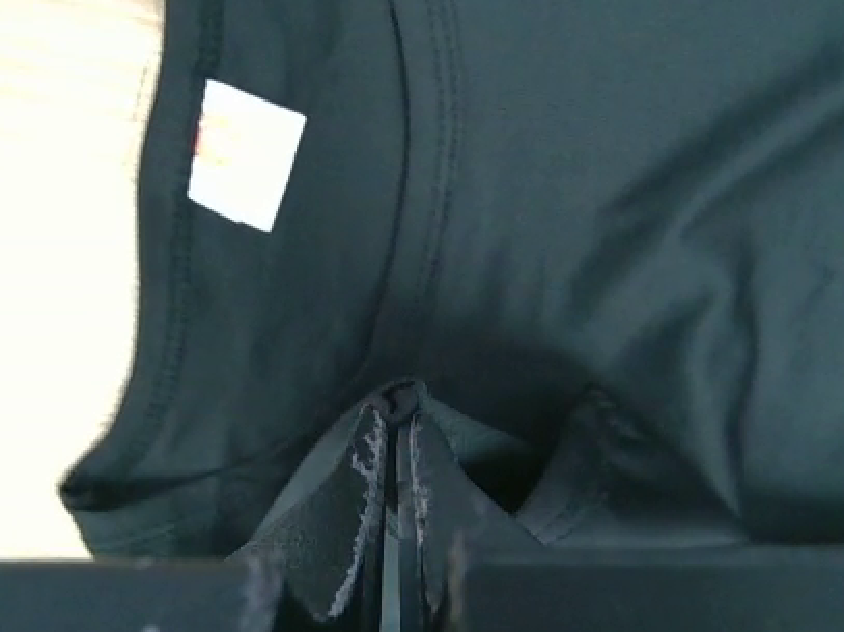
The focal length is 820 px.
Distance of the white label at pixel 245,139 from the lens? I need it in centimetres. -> 20
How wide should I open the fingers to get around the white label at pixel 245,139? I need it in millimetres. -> 24
